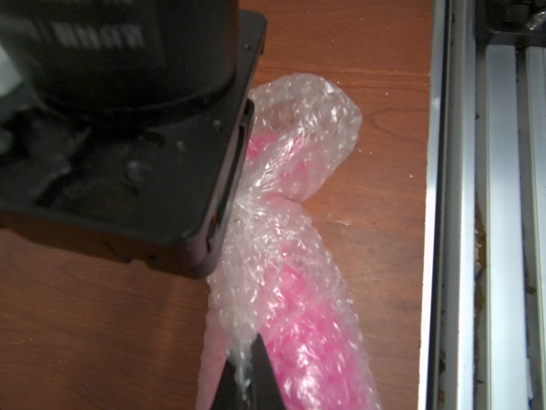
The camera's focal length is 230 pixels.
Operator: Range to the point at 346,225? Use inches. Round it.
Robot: 7in
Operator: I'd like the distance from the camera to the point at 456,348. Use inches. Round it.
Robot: 7in
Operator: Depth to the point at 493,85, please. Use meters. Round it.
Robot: 0.22m
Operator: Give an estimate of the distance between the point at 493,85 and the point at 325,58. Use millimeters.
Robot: 142mm
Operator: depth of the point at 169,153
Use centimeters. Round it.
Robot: 6cm
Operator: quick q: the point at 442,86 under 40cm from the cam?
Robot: yes
